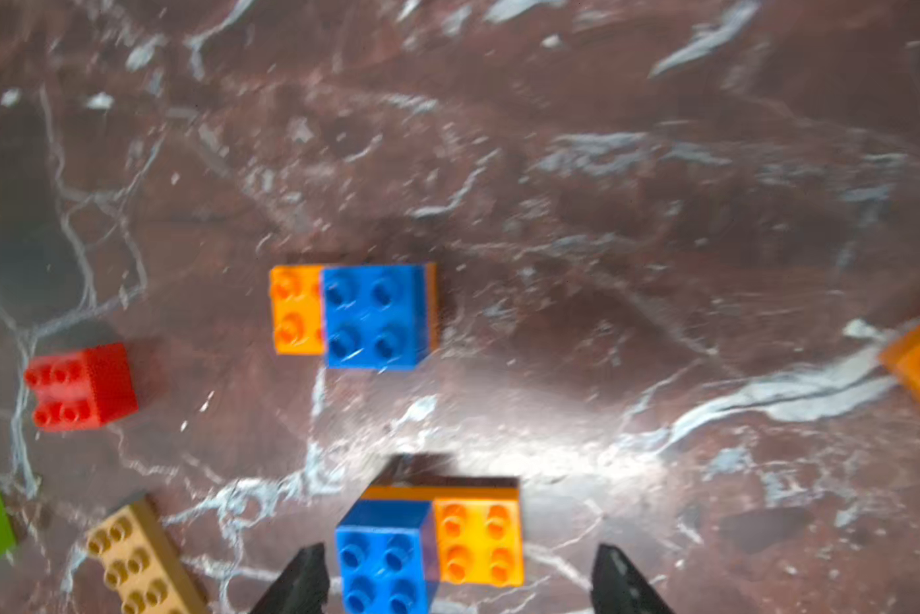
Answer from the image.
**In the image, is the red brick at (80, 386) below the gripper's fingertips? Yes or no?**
No.

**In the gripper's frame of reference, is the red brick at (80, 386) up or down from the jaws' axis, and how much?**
2.4 centimeters down.

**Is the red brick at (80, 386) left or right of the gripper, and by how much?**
16.3 centimeters to the left.

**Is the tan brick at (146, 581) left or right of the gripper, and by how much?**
14.8 centimeters to the left.

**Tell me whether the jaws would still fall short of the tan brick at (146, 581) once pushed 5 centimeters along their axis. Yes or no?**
Yes.

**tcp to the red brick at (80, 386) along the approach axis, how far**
Around 9.4 centimeters.

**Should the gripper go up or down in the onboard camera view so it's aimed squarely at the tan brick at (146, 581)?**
Down.

